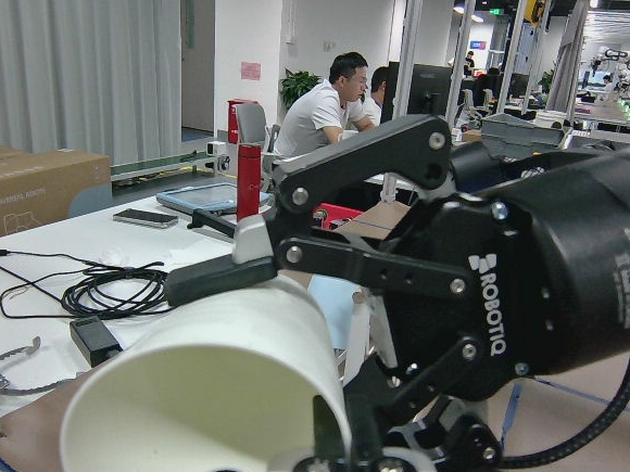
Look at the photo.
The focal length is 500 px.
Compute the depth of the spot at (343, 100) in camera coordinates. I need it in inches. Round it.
111 inches or so.

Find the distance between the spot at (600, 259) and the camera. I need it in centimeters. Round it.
16 centimeters.

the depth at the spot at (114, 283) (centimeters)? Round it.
The spot at (114, 283) sits about 101 centimeters away.

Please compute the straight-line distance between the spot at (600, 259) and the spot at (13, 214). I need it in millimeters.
Somewhere around 3007 millimeters.

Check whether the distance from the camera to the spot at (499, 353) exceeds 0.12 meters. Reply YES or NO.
YES

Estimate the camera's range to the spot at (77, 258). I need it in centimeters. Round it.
Its depth is about 111 centimeters.

